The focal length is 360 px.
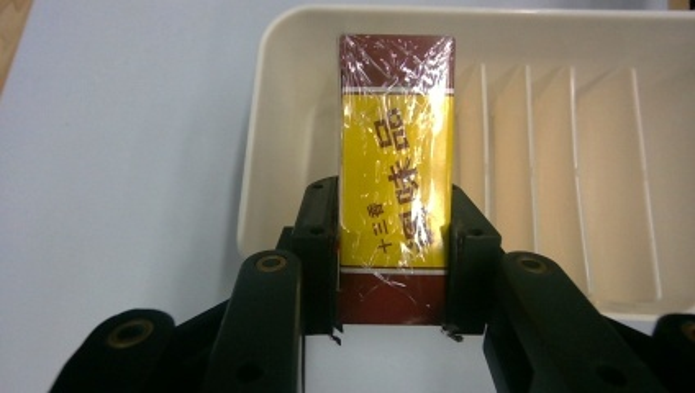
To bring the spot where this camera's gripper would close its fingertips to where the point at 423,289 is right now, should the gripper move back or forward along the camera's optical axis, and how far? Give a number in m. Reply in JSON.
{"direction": "back", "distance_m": 0.029}

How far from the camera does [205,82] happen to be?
277 mm

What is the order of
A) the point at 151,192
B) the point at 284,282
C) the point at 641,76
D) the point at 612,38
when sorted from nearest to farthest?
the point at 284,282 → the point at 612,38 → the point at 641,76 → the point at 151,192

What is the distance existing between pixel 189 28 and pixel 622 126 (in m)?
0.314

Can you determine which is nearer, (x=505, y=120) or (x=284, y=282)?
(x=284, y=282)

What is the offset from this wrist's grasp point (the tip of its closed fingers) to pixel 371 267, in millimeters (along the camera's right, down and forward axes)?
(-4, 9, -29)

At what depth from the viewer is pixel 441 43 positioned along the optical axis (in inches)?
3.20

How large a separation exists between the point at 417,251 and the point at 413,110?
1.30 inches

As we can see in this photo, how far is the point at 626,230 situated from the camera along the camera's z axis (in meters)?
0.193

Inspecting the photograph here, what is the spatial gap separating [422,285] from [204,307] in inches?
7.94

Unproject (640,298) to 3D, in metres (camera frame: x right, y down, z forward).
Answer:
(0.150, 0.052, 0.181)

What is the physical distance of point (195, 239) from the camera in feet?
0.823

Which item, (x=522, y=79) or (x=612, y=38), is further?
(x=522, y=79)

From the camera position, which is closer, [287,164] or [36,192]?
[287,164]

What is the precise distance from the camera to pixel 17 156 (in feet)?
0.892

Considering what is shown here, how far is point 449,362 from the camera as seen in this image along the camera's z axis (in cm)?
22.3

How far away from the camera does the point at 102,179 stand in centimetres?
26.4

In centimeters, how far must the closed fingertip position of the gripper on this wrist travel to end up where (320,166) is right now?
14.8

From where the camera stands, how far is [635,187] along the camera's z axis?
19.0 cm

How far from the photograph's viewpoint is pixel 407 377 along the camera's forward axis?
0.223 meters

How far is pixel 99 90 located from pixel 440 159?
30.4 cm

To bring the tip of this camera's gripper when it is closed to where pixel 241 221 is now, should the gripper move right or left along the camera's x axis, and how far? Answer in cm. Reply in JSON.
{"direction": "left", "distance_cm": 5.6}

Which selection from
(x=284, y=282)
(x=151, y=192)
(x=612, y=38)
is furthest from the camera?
(x=151, y=192)

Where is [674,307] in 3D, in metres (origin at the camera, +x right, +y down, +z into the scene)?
(0.165, 0.056, 0.178)

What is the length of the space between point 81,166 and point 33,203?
43 mm

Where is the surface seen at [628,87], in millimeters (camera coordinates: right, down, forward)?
(155, -61, 195)

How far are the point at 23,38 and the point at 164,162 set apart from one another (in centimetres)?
17.1
